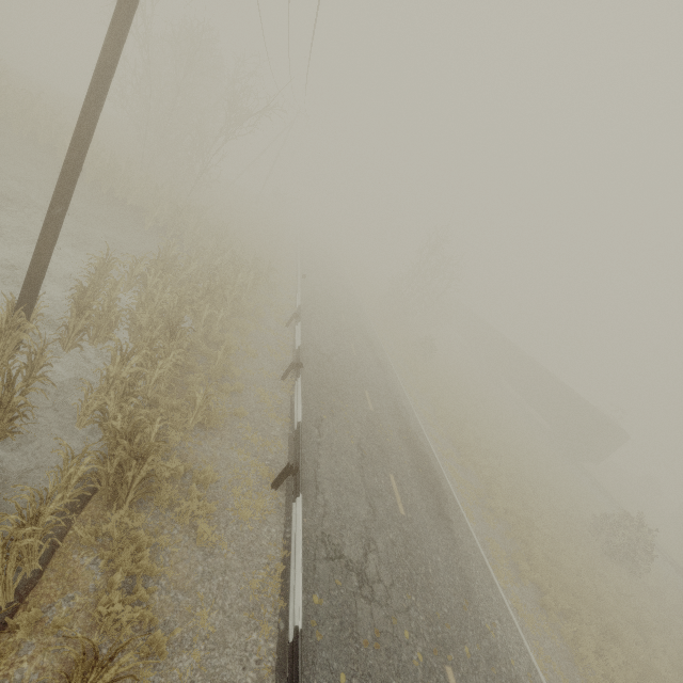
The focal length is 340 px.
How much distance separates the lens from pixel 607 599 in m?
14.2

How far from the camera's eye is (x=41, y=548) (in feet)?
17.0

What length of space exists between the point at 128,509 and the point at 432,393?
2058cm

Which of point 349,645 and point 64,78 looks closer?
point 349,645

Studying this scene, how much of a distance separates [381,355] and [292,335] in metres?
7.86

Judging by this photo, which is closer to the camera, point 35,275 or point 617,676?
point 35,275

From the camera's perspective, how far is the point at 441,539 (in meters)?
10.4

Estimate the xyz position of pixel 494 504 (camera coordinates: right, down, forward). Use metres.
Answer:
(6.48, 6.88, 14.45)

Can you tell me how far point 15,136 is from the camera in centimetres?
1670

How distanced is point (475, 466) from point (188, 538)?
49.4 ft

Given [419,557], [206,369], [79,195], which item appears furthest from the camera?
[79,195]

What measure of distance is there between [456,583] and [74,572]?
881cm

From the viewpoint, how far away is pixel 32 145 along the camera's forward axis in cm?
1700

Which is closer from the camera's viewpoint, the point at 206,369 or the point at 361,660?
the point at 361,660

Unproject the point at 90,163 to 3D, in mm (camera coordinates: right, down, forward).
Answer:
(-12488, -8829, 16969)

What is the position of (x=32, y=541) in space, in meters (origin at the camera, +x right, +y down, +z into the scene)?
(-4.26, 2.76, 4.71)

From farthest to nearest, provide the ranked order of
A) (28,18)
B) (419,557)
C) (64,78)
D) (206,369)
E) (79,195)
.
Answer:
(28,18)
(64,78)
(79,195)
(206,369)
(419,557)

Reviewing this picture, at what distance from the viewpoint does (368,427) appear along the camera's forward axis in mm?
13383

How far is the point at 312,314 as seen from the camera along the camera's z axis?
68.5ft

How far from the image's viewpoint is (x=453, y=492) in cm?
1355
